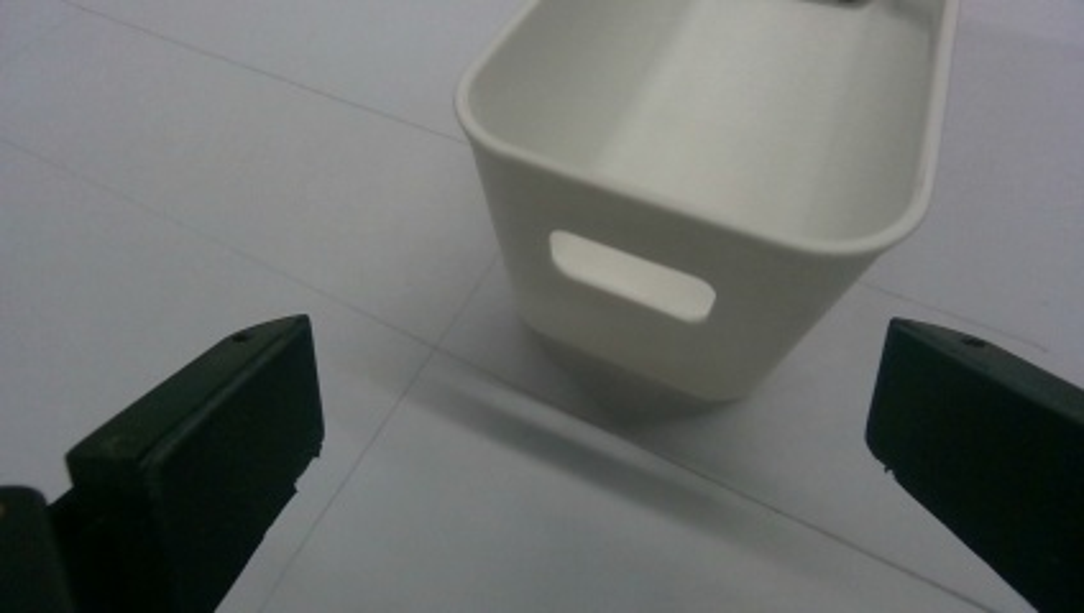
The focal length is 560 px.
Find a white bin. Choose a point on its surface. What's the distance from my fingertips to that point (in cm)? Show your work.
Where the fingertips would meet: at (584, 348), depth ≈ 11.2 cm
White bin: at (717, 192), depth ≈ 23.2 cm
Forward = object depth - fingertip depth = 23.2 - 11.2 = 12.0 cm
Right of the fingertips ≈ 6.5 cm
Down from the fingertips ≈ -5.6 cm
Distance = √(forward² + right² + down²) = √(12.0² + 6.5² + (-5.6)²) = 14.8 cm
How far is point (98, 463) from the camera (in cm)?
5.4
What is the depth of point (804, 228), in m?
0.221
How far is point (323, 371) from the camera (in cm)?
19.8
